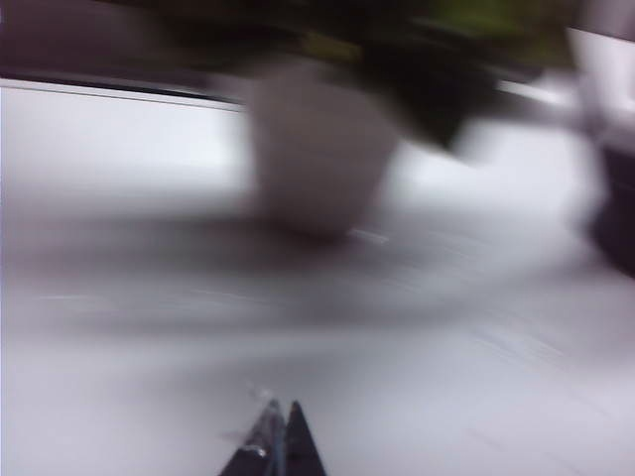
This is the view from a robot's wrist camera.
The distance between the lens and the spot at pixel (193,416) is 21.4 centimeters.
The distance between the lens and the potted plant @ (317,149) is 27.7 centimeters.
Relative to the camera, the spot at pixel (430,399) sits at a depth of 25.0 centimeters.
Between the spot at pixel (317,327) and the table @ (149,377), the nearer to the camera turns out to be the table @ (149,377).
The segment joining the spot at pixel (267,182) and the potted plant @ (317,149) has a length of 5.3 centimeters.
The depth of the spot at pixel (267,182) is 31.2 centimeters.
